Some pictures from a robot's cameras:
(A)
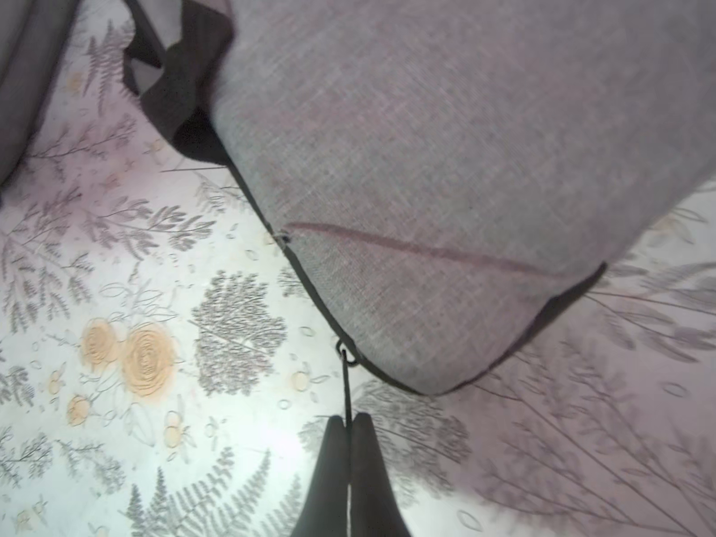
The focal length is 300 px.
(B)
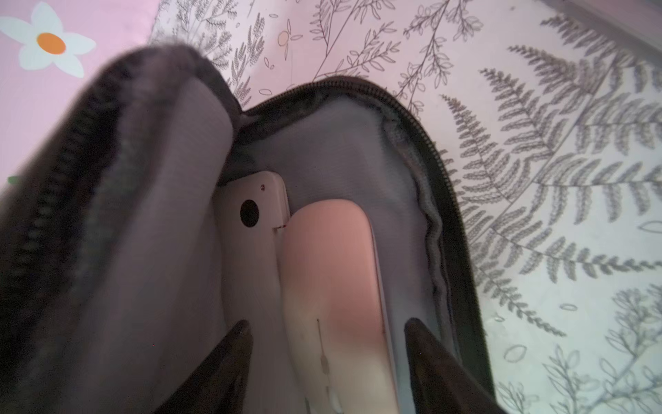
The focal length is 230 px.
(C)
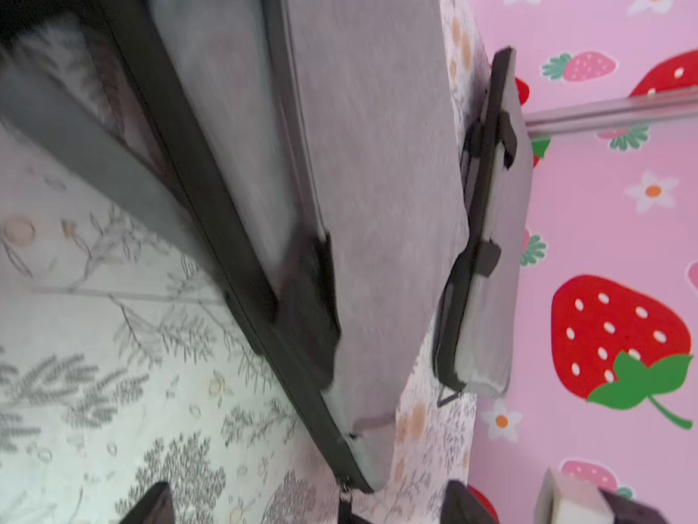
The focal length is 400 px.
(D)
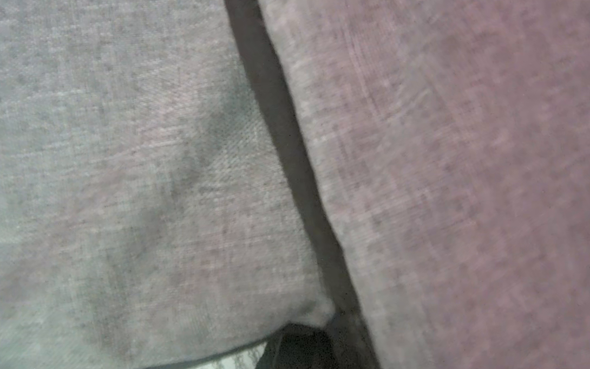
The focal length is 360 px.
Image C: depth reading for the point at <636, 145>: 68.9 cm
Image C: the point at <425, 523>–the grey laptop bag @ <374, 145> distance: 41.5 cm
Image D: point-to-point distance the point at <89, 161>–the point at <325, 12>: 6.5 cm
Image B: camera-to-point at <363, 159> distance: 12.7 cm
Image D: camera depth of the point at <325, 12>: 7.7 cm
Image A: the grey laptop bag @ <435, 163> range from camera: 10.0 cm
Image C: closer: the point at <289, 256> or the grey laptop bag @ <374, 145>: the point at <289, 256>
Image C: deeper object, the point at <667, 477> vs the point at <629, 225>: the point at <629, 225>
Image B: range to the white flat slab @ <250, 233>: 14.1 cm
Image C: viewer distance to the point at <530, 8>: 55.6 cm
